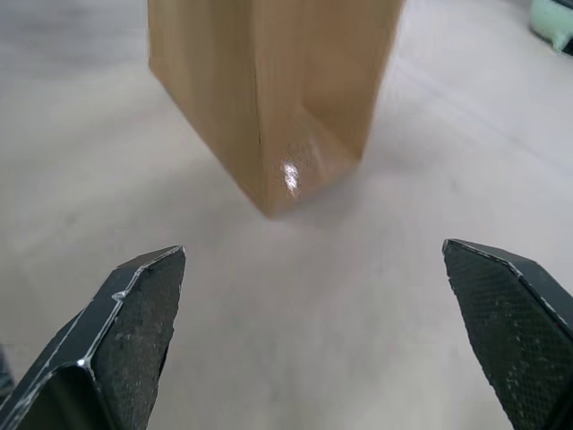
Estimate the distance between the camera and the point at (144,172). [inches] Just the number.
Answer: 8.9
Estimate the distance between the camera and the point at (223,169). [inches] Just the number.
Answer: 9.2
Estimate the distance between the camera and the point at (242,341). [inches] Just the number.
Answer: 6.4
Estimate the distance between the camera and the point at (352,254). [inches] Just the number.
Answer: 7.6
Estimate the distance between the camera and the point at (311,210). [inches] Just the number.
Answer: 8.4
Estimate the distance between the camera and the point at (203,154). [inches] Just the number.
Answer: 9.4
Could you tell me how far apart the point at (223,169) and the point at (311,210) really are? [inches] Just the number.
Answer: 2.6
Please report the distance between the lens and the point at (290,365). [inches] Just the number.
Answer: 6.3
